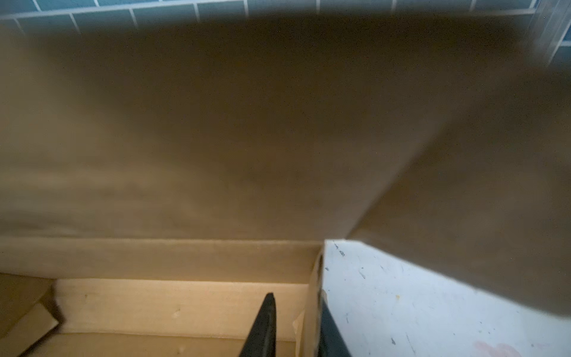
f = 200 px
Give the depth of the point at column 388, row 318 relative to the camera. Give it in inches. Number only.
8.2
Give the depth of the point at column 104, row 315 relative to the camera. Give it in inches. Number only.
8.0
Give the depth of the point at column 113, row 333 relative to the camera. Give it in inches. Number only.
7.9
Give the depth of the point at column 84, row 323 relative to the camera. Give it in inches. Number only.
8.0
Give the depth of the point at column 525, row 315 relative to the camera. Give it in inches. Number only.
8.1
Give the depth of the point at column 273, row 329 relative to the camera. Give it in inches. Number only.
3.0
